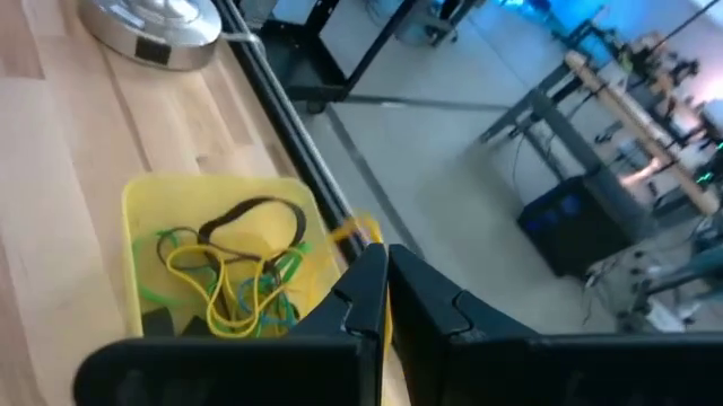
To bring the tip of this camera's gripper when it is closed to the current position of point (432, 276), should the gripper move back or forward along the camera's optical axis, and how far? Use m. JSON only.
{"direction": "back", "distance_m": 0.027}

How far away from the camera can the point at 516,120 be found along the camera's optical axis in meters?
2.990

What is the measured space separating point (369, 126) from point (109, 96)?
1.945 metres

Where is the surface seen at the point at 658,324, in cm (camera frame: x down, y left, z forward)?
(81.1, -197.3, 239.7)

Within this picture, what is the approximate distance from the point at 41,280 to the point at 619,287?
129.41 inches

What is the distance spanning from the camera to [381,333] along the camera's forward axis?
0.212ft

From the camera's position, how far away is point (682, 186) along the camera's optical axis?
7.142 feet

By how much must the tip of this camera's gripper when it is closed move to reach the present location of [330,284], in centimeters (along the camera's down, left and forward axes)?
(4.2, 3.1, 15.8)

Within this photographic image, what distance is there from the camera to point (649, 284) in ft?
8.972

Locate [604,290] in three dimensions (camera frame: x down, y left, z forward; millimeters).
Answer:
(630, -1742, 2578)

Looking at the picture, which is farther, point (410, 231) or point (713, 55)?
point (713, 55)

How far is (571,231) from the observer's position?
2278mm

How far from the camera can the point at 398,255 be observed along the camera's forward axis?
0.095 meters

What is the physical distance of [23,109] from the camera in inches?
10.43

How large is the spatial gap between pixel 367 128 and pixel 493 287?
1.138m

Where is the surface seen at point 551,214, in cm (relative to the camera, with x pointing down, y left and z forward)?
(8.5, -123.1, 233.5)

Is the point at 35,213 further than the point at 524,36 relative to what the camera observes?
No

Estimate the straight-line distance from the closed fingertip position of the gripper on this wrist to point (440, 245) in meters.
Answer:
1.884

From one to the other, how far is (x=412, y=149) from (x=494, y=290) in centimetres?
96.4

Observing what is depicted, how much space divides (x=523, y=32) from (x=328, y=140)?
426.0 cm

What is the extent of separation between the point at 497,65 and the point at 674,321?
3.100 m

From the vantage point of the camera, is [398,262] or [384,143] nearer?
[398,262]

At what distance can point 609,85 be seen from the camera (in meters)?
2.355

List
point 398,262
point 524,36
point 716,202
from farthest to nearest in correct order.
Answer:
point 524,36 > point 716,202 > point 398,262

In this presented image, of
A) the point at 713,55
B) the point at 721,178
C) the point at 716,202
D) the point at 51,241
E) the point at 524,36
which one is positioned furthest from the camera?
the point at 524,36

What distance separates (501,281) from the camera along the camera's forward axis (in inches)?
80.15

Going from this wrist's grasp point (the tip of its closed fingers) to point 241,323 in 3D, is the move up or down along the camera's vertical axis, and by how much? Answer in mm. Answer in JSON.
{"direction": "down", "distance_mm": 61}
